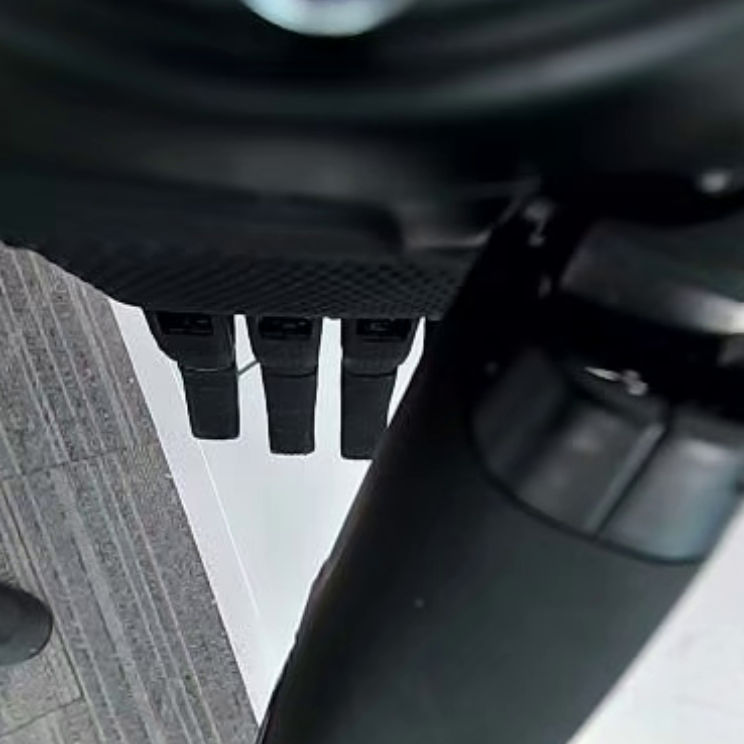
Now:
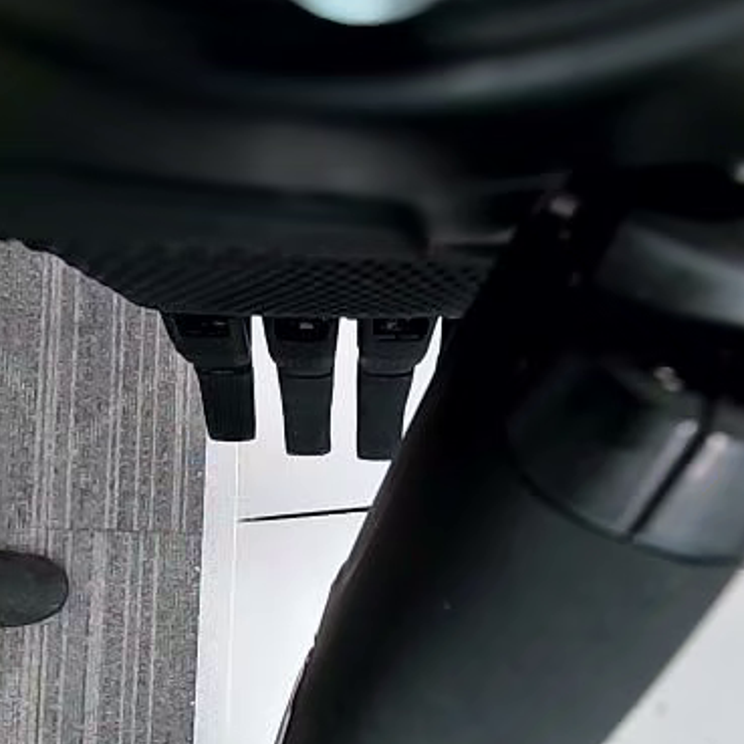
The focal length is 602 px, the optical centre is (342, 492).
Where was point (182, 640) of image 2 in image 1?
[180, 547]
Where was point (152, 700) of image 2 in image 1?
[174, 611]
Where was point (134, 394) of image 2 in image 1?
[28, 314]
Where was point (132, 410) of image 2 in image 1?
[34, 333]
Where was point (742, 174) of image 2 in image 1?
on the gripper
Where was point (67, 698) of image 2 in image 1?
[91, 634]
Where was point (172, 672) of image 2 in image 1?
[183, 580]
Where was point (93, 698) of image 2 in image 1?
[116, 627]
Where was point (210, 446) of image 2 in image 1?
[133, 346]
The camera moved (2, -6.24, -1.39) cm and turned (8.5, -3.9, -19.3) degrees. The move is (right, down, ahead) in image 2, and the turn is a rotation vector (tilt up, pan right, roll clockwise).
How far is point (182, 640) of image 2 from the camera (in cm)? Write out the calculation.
Match in image 1: (180, 547)
Lens distortion: small
Corrected for the turn = (180, 547) rotated by (-8.5, 3.9, 19.3) degrees = (196, 585)
Parallax in y = 585 - 640 = -55 px
Pixels from centre = 585 - 492 = 93 px
Depth = (focal length * move down - pixels from centre * move ahead) / parallax = (602 * (-6.24) - 93 * (-1.39)) / (-55) = (-3756.48 - (-129.27)) / (-55) = -3627.21 / (-55) = 65.9 cm
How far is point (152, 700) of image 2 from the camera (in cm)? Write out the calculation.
Match in image 1: (174, 611)
Lens distortion: small
Corrected for the turn = (174, 611) rotated by (-8.5, 3.9, 19.3) degrees = (167, 645)
Parallax in y = 645 - 700 = -55 px
Pixels from centre = 645 - 492 = 153 px
Depth = (focal length * move down - pixels from centre * move ahead) / parallax = (602 * (-6.24) - 153 * (-1.39)) / (-55) = (-3756.48 - (-212.67)) / (-55) = -3543.81 / (-55) = 64.4 cm
